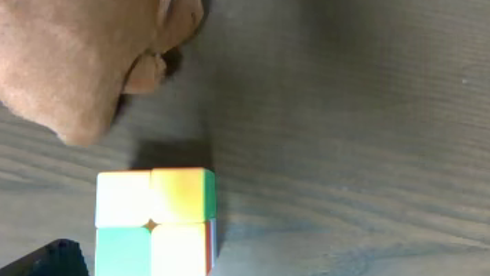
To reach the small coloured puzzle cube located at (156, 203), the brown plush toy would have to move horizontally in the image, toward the right.
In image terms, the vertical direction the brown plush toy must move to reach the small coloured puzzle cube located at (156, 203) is down.
